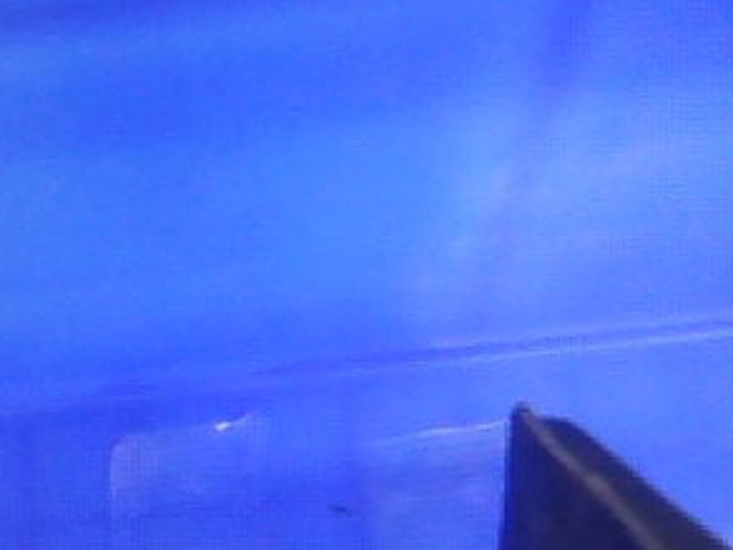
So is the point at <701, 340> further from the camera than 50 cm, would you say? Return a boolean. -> False
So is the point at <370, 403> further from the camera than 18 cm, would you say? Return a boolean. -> True
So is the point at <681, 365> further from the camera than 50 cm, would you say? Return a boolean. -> False
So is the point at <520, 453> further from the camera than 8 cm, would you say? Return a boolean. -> True
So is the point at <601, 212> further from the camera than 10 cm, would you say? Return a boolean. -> True
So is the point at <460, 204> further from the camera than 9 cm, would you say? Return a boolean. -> True
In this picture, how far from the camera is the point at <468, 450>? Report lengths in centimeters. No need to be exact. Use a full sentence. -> By my estimate, the point at <468, 450> is 25 cm from the camera.
